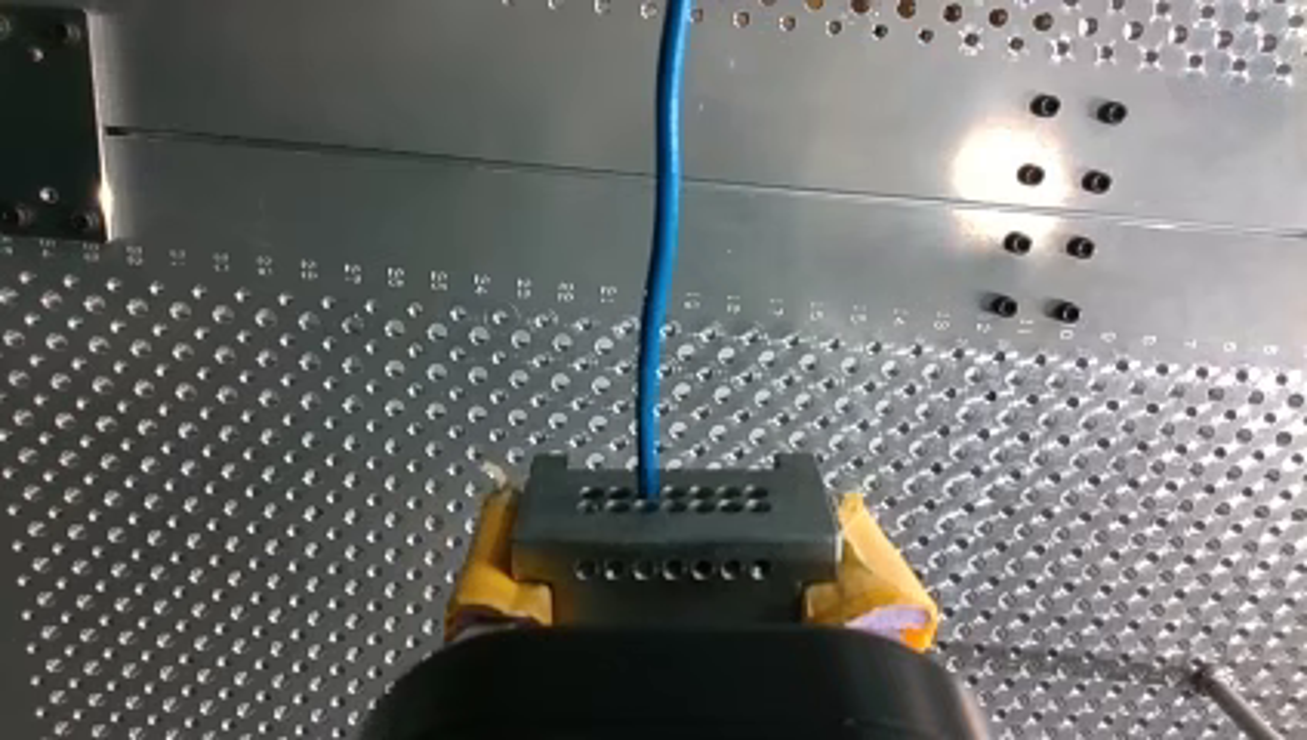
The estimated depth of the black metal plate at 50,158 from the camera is 41.5 cm.
